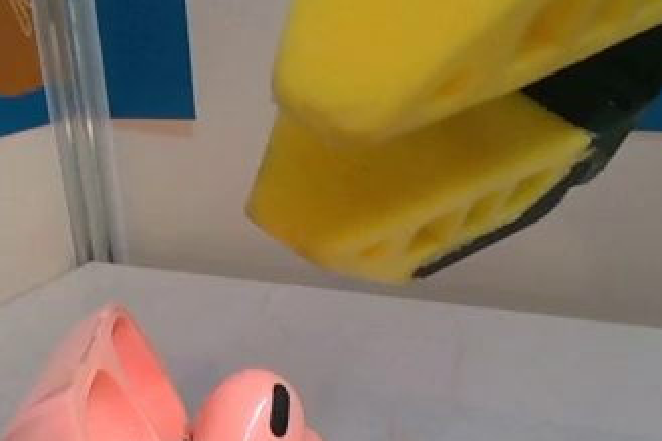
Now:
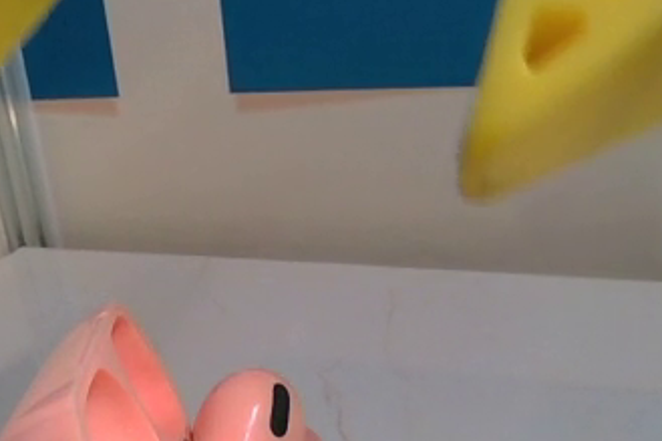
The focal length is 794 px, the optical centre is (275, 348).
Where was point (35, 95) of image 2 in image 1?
[113, 110]
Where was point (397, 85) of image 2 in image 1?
hidden
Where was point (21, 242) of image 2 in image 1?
[89, 257]
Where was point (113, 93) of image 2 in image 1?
[190, 116]
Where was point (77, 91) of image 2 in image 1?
[155, 112]
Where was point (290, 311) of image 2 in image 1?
[357, 344]
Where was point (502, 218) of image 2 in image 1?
[575, 262]
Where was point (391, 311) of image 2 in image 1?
[459, 351]
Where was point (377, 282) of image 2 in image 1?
[445, 320]
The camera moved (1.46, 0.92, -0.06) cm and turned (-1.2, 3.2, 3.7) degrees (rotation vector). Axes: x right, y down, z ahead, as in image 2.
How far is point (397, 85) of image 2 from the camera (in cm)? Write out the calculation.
In image 1: hidden, so can't triangulate
Depth by eye ≈ 61.8 cm
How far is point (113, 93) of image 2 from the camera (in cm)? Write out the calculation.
In image 1: (190, 116)
Lens distortion: small
With the camera's turn undone = (190, 116) rotated by (1.2, -3.2, -3.7) degrees = (129, 103)
Disparity in x = 129 − 113 = 16 px
Pixels from centre = 129 − 275 = -146 px
Depth = (focal length × move right − pixels from centre × move ahead) ÷ disparity = (794 × 1.46 − (-146) × (-0.06)) ÷ 16 = (1159.24 − 8.76) ÷ 16 = 1150.48 ÷ 16 = 71.9 cm
